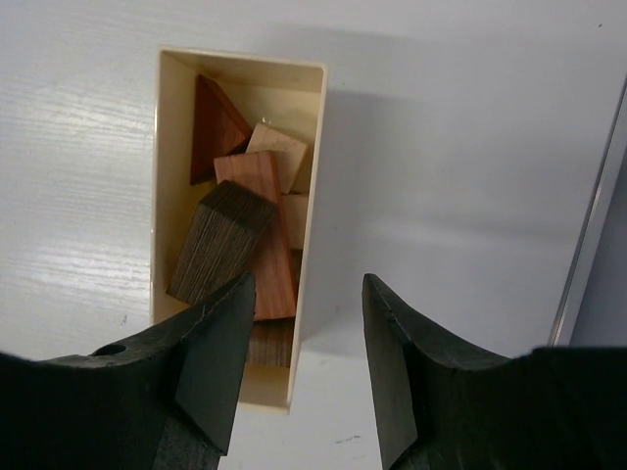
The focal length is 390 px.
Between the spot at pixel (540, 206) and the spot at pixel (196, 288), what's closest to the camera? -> spot at pixel (196, 288)
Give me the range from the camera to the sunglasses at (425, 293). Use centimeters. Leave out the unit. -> No sunglasses visible
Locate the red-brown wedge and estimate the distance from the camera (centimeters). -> (211, 122), 20.6 cm
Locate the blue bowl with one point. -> Not in frame
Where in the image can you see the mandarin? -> Mandarin not found
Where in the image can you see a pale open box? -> (157, 196)
